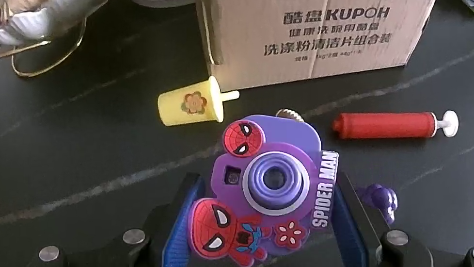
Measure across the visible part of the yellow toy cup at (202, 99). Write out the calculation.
True span ≈ 7.8 cm
Edge pixels: (157, 103), (238, 97)
Apparent span = sqrt((238 - 157)^2 + (103 - 97)^2) = 81 px
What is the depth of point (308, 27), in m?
0.26
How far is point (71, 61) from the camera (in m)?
0.34
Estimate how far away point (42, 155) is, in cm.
25.5
